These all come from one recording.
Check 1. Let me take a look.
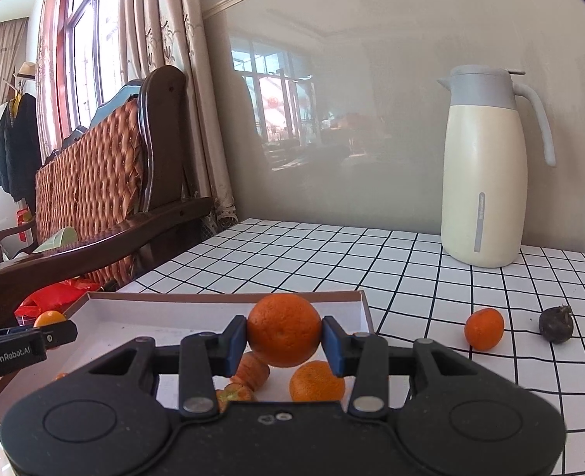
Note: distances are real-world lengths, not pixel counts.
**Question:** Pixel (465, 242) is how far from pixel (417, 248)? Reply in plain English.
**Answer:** The vector from pixel (417, 248) to pixel (465, 242) has a length of 9.3cm.

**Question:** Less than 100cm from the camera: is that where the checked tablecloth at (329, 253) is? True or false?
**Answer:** true

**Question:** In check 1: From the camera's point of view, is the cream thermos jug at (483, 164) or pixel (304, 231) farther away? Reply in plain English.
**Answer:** Of pixel (304, 231) and the cream thermos jug at (483, 164), the camera is farther from pixel (304, 231).

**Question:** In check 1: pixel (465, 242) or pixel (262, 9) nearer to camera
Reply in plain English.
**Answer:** Checking pixel (465, 242) against pixel (262, 9), the one with less depth is pixel (465, 242).

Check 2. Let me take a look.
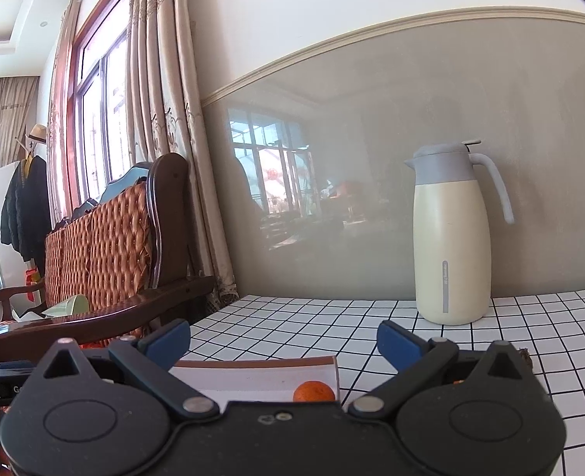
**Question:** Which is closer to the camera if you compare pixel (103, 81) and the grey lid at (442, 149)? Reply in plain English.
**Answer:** Of pixel (103, 81) and the grey lid at (442, 149), the camera is closer to the grey lid at (442, 149).

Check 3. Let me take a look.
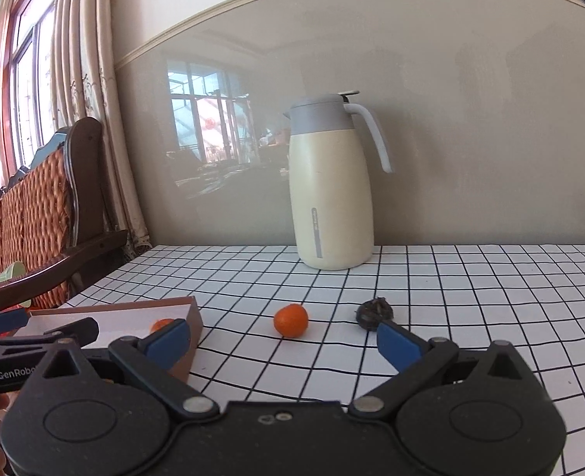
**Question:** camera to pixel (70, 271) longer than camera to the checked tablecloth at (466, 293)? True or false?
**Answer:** true

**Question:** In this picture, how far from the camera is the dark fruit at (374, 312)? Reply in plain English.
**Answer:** Looking through the camera, the dark fruit at (374, 312) is about 30.3cm away.

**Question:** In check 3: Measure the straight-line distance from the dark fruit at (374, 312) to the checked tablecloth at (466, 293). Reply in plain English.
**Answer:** The estimated distance from the checked tablecloth at (466, 293) to the dark fruit at (374, 312) is 15.1cm.

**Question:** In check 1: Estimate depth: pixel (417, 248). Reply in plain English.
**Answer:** The distance between the lens and pixel (417, 248) is 42.9cm.

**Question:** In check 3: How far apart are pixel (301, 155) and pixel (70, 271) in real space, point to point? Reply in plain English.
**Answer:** The direct distance between pixel (301, 155) and pixel (70, 271) works out to 57.2cm.

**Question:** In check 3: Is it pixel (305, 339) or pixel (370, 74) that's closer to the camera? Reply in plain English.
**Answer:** Of pixel (305, 339) and pixel (370, 74), the lower depth value goes to pixel (305, 339).

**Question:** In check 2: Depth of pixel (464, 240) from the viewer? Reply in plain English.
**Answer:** Measured from the camera, pixel (464, 240) is 36.7cm away.

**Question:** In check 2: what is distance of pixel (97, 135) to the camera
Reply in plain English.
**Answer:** From the lens, pixel (97, 135) is about 161.5cm away.

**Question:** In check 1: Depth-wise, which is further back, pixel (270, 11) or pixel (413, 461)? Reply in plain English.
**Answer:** For pixel (270, 11) versus pixel (413, 461), the deeper object is pixel (270, 11).

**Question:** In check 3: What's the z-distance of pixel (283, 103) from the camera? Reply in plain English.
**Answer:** The range from the camera to pixel (283, 103) is 53.8cm.

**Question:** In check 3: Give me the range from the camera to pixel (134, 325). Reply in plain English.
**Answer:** The distance between the lens and pixel (134, 325) is 34.9cm.

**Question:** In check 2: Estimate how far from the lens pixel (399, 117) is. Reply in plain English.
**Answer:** The distance between the lens and pixel (399, 117) is 51.0cm.

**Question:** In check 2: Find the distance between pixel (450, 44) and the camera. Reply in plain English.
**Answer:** The range from the camera to pixel (450, 44) is 41.7cm.

